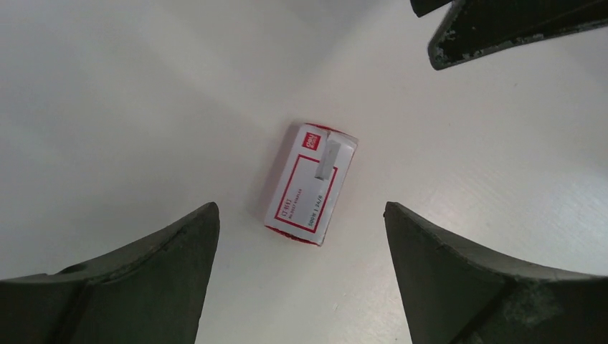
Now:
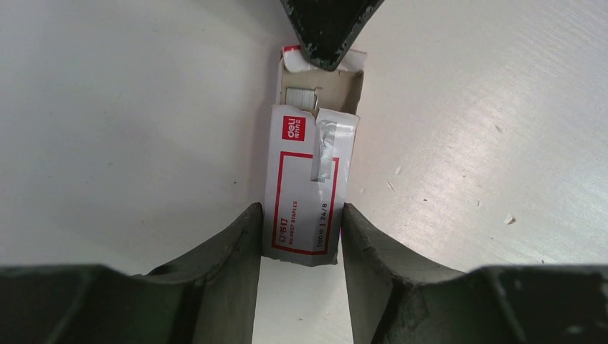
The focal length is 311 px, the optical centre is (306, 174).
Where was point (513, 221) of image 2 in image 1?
hidden
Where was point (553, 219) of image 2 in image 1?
hidden
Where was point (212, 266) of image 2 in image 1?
on the gripper
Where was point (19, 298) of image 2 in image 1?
on the gripper
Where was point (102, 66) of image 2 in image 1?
[223, 145]
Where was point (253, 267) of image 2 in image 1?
on the gripper
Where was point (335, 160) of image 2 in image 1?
moved
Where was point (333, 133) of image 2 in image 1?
moved
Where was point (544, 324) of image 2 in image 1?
on the gripper
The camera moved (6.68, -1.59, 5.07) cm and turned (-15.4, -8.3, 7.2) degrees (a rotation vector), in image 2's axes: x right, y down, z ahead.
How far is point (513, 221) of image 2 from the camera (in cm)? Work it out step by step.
In image 1: hidden, so can't triangulate
Depth by eye ≈ 15.3 cm
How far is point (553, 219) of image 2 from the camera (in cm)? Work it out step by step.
In image 1: hidden, so can't triangulate
Depth by eye ≈ 15.2 cm
